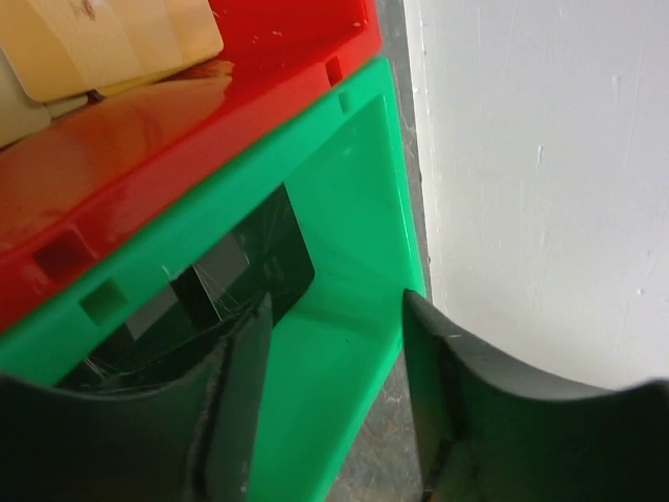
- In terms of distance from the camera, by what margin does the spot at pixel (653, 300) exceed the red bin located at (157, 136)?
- 29.3 centimetres
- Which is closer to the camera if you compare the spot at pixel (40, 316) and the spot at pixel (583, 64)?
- The spot at pixel (40, 316)
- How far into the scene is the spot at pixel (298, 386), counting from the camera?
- 17.9 centimetres
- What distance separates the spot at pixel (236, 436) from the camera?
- 10.3 centimetres
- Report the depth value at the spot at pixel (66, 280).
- 6.7 centimetres
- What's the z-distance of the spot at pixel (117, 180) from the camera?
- 7.4 centimetres
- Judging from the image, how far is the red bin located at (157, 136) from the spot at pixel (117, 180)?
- 1.9 centimetres
